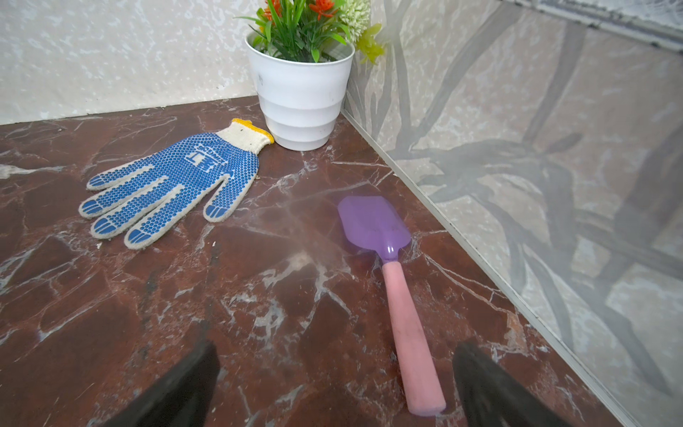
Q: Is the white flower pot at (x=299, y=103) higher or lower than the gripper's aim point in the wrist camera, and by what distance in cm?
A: up 7.1 cm
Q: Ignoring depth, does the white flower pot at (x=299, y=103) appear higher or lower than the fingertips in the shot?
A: higher
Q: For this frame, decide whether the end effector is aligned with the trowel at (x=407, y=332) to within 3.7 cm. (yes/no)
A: no
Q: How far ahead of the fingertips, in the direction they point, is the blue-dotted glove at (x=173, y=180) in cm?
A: 20.5 cm
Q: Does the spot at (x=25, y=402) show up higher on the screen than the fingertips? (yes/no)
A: no
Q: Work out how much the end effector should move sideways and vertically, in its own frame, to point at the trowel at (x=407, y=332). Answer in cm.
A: right 5.4 cm, down 7.0 cm
